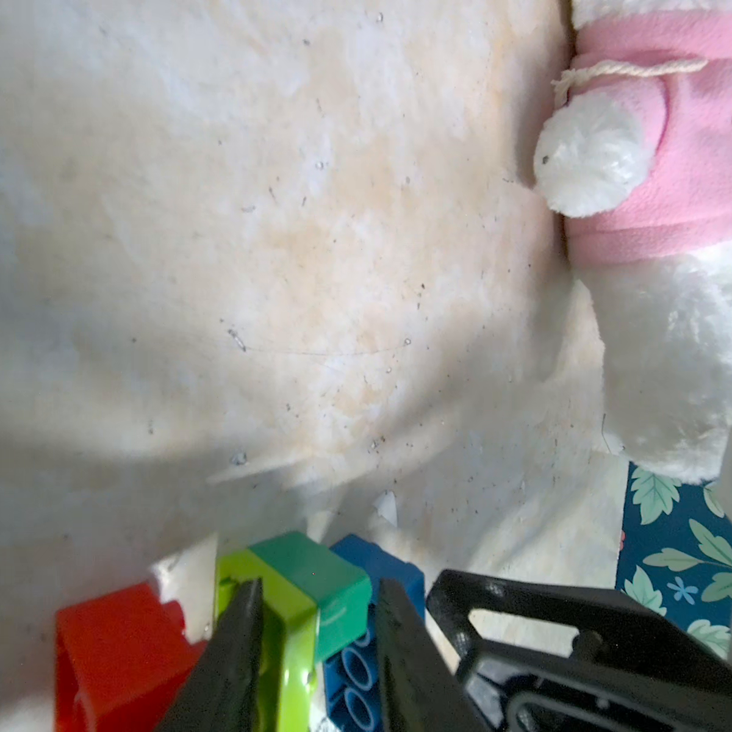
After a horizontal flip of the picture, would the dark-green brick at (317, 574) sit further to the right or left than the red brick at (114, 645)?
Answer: left
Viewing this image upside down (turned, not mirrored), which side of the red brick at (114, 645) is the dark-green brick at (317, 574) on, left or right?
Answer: left
